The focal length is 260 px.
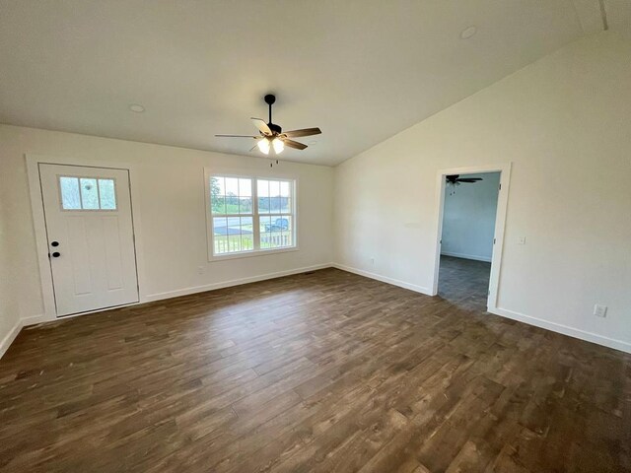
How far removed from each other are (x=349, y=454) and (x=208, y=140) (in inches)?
170

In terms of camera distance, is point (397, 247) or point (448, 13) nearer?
point (448, 13)

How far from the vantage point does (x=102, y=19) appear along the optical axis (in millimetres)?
1968

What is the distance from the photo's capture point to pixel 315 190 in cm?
604

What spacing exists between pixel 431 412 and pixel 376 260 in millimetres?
3614

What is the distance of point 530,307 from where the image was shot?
3.51 m

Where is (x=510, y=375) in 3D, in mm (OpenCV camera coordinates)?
(1860, 1333, 2439)

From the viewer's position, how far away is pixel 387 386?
2.28 metres

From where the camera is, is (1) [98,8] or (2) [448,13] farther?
(2) [448,13]

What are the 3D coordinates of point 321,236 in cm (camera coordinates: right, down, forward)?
(16, -1, 633)

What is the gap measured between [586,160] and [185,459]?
4.80 meters

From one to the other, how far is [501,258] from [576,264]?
765 millimetres

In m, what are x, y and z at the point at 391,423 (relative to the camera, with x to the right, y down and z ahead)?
(0.56, 1.38, 1.88)

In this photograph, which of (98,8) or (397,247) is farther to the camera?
(397,247)

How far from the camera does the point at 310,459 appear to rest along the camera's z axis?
5.27 feet

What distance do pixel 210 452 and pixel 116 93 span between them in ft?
11.4

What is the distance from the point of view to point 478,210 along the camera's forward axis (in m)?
7.72

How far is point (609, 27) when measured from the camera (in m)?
2.72

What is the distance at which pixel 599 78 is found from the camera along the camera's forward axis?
286 centimetres

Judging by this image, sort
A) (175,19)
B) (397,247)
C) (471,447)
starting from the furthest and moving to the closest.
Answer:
1. (397,247)
2. (175,19)
3. (471,447)

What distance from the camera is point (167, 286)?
4.32 meters

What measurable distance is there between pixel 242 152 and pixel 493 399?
191 inches

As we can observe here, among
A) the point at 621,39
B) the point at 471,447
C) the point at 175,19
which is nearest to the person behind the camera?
the point at 471,447
